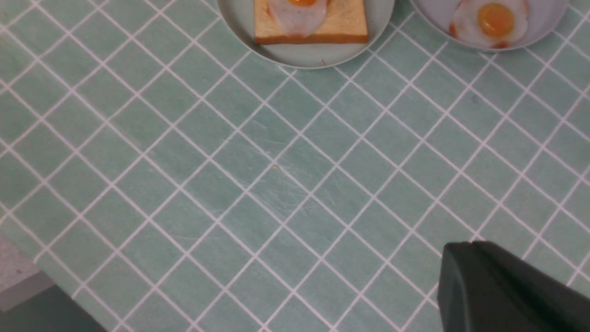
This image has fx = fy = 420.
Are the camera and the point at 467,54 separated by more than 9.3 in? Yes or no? Yes.
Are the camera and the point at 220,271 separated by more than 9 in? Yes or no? Yes.
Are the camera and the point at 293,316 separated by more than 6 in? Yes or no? Yes.
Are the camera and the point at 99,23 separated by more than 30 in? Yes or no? No.
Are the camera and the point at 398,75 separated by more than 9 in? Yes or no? Yes.
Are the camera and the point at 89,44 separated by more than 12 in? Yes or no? Yes.
